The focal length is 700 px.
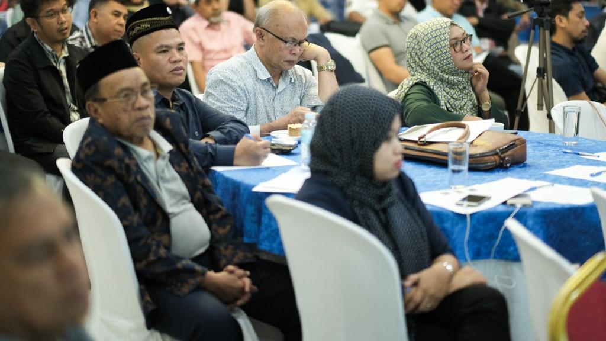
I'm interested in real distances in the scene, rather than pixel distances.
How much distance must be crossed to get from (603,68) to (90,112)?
467 cm

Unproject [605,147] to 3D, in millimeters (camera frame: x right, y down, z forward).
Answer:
(1289, -97, 2982)

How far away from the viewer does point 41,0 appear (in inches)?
159

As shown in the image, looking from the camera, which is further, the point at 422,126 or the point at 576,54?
the point at 576,54

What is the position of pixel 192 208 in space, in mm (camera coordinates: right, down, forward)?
(-364, 126, 2307)

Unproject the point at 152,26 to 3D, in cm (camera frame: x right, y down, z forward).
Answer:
(-64, -62, 300)

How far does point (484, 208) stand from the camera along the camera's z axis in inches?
84.3

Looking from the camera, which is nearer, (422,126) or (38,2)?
(422,126)

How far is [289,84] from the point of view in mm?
3734

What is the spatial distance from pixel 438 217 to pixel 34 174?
1.41 meters

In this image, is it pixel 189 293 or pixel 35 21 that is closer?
pixel 189 293

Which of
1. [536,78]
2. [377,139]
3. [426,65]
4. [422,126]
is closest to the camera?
[377,139]

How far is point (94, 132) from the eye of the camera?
2150mm

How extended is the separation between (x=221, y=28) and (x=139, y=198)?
12.7 ft

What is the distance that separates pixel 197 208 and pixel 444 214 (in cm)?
81

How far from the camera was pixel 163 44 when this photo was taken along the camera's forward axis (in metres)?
2.99

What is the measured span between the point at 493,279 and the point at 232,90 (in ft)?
5.79

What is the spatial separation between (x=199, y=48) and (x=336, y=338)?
4.30 meters

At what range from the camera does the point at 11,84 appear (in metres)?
3.87

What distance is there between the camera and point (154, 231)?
2.21m

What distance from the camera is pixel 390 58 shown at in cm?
530

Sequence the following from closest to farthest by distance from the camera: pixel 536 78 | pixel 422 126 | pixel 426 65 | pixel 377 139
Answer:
pixel 377 139
pixel 422 126
pixel 426 65
pixel 536 78

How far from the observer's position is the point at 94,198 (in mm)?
2014
